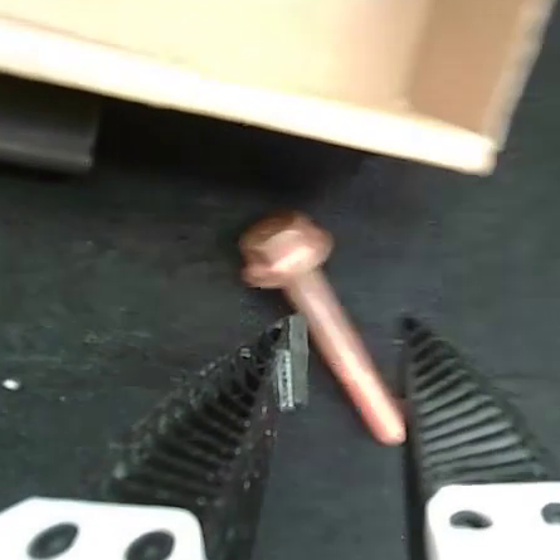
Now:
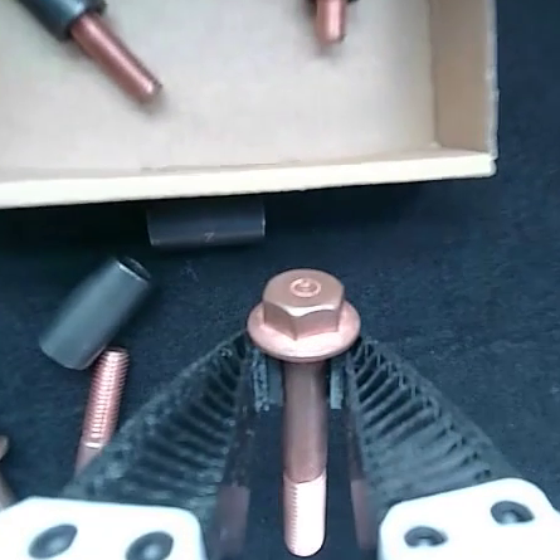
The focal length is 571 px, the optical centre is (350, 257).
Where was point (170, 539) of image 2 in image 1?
on the gripper
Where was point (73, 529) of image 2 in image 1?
on the gripper
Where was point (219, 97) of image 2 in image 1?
out of view
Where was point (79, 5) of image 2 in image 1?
out of view
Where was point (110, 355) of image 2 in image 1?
out of view
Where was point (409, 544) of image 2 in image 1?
on the gripper
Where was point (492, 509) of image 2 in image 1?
on the gripper
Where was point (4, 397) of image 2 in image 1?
out of view
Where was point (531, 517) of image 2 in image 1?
on the gripper
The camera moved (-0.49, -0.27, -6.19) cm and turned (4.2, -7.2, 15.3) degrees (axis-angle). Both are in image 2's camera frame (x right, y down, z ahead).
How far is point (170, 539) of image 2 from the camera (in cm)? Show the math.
Same point in image 1: it moves with the camera, so can't triangulate
Depth ≈ 6.9 cm
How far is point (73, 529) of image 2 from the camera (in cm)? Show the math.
Same point in image 1: it moves with the camera, so can't triangulate
Depth ≈ 7.0 cm
